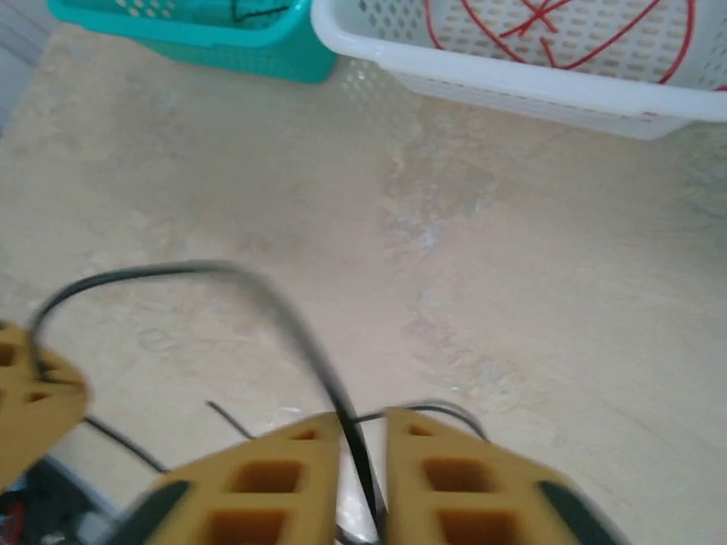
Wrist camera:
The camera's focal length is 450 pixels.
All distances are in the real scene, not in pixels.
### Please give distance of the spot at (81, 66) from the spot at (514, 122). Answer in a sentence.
It comes to 0.490 metres.

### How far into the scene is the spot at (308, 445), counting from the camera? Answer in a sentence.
The depth is 0.075 metres.

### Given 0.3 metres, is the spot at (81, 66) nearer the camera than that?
no

